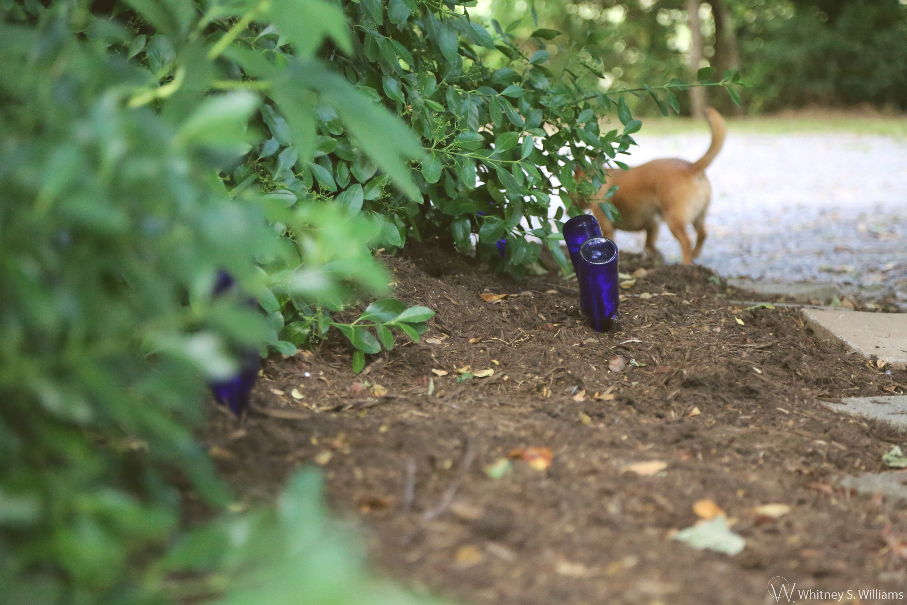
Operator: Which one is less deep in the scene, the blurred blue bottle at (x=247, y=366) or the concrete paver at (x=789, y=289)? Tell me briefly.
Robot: The blurred blue bottle is closer to the camera.
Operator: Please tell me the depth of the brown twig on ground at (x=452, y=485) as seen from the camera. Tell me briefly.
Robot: I'd estimate 4.1 ft.
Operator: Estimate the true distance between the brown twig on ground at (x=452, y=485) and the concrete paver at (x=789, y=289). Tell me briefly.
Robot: It's about 5.0 ft.
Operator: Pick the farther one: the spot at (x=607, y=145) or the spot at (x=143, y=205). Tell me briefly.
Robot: The spot at (x=607, y=145) is further.
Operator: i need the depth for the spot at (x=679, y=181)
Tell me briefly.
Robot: About 9.8 ft from the camera.
